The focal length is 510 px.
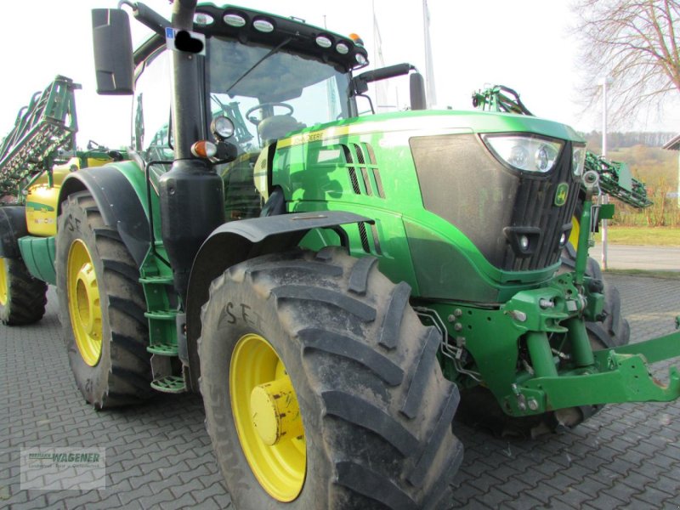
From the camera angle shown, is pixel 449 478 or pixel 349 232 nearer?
pixel 449 478

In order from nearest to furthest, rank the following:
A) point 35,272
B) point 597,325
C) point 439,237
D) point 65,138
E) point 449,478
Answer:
point 449,478 → point 439,237 → point 597,325 → point 35,272 → point 65,138

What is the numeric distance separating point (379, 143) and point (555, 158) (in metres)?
0.79

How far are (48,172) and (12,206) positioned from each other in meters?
1.11

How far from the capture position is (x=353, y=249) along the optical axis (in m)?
2.57

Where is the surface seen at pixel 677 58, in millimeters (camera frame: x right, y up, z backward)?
(6593, 3850, -9977)

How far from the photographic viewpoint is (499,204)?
2.13 metres

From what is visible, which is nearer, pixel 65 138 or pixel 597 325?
pixel 597 325

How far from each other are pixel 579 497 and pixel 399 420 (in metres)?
1.39

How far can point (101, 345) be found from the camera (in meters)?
3.44

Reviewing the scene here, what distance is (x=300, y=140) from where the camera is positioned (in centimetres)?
277

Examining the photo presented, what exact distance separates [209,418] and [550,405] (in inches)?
58.9

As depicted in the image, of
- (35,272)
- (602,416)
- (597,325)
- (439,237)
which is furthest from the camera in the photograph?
(35,272)

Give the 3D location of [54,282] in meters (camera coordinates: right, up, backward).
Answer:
(-2.73, -0.26, -4.88)

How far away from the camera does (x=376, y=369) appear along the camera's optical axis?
1638 mm

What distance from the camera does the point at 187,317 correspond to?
8.55 ft

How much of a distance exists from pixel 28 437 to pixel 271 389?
7.10ft

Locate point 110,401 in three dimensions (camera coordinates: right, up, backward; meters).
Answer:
(-1.51, -0.97, -3.36)

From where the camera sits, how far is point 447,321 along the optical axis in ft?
7.69

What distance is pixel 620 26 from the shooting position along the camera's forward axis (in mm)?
10797

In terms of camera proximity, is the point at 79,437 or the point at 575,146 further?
the point at 79,437

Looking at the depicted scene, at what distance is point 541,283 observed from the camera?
2.41 metres

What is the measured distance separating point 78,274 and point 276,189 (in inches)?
76.6
